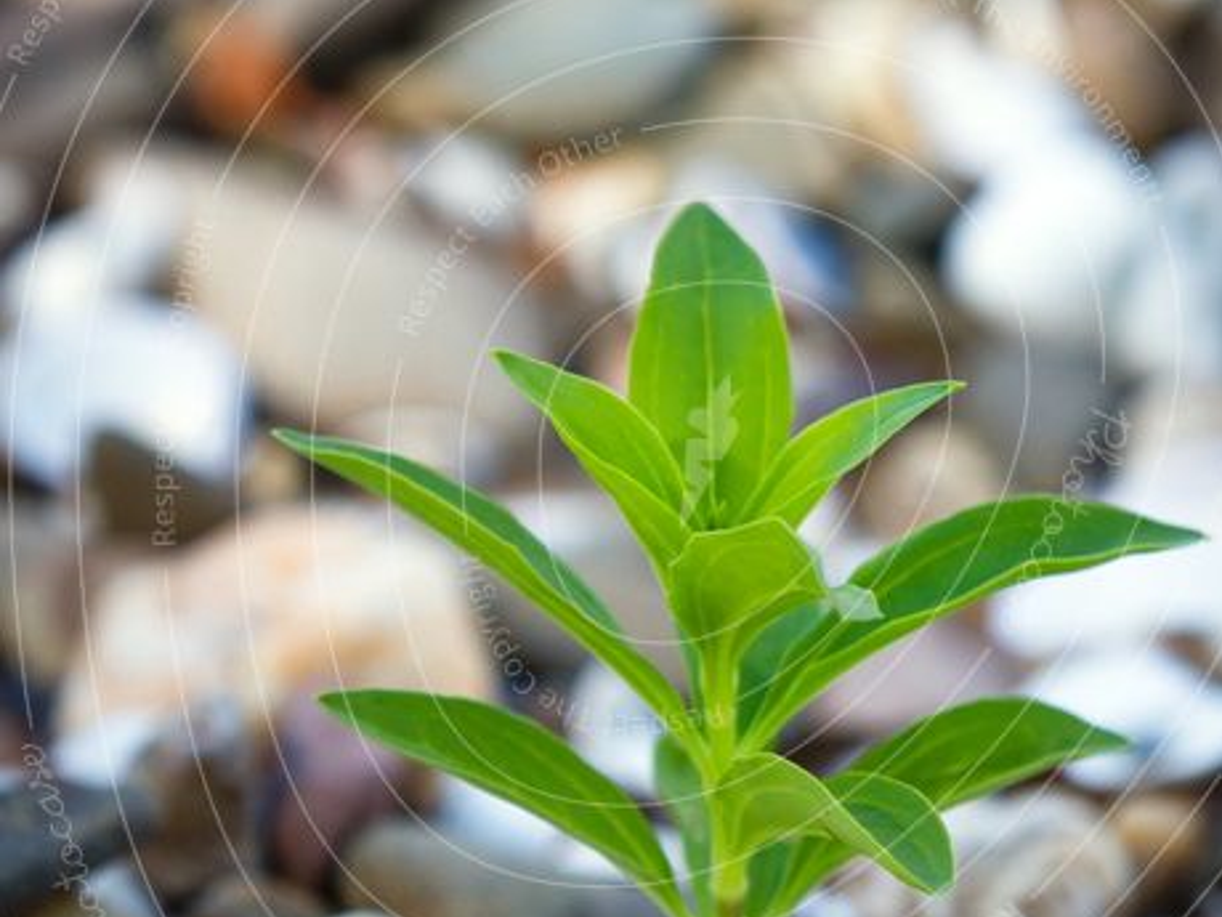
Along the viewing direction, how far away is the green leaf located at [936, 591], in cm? 37.3 centimeters
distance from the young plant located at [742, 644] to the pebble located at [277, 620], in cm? 15.0 centimeters
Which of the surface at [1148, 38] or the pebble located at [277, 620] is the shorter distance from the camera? the pebble located at [277, 620]
